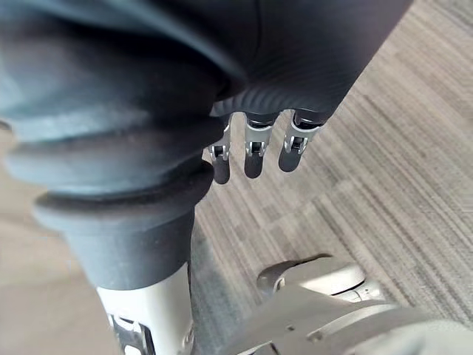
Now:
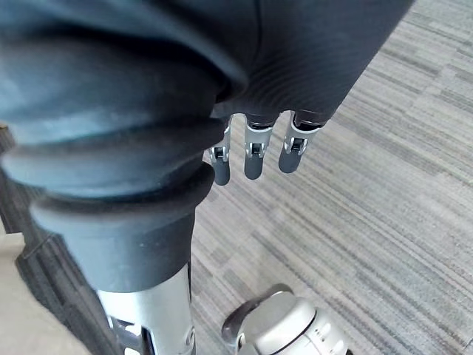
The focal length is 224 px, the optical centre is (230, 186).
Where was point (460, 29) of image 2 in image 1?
out of view
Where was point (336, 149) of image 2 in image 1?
[442, 130]
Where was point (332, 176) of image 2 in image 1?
[428, 158]
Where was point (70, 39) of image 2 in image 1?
on the gripper
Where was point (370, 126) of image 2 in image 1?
out of view
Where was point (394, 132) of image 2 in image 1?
out of view
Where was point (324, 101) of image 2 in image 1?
on the gripper
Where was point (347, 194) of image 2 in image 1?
[440, 181]
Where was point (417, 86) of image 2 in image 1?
out of view
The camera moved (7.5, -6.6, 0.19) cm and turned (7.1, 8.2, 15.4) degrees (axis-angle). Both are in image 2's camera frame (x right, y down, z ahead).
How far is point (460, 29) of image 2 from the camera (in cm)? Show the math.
Match in image 1: out of view, so can't triangulate
Depth by eye: about 49.5 cm
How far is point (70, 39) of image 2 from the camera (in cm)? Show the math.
Match in image 1: it moves with the camera, so can't triangulate
Depth by eye: about 3.9 cm
